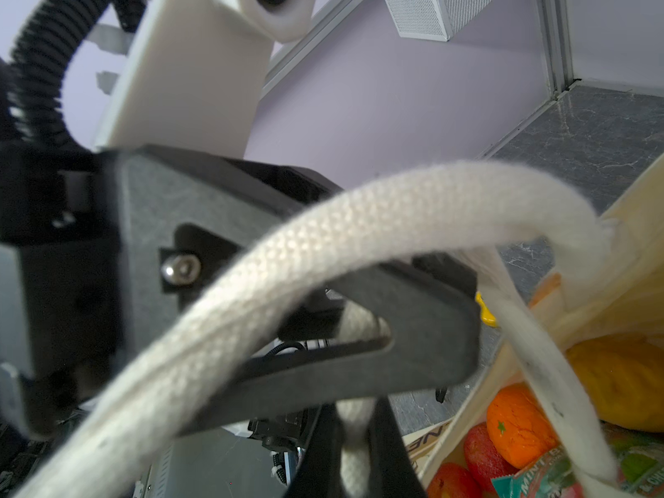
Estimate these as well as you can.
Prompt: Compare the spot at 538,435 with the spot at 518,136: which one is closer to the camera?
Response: spot at 538,435

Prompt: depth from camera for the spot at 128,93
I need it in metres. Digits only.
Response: 0.074

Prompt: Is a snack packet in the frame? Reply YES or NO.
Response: YES

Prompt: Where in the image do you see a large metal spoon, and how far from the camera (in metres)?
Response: Not in the image

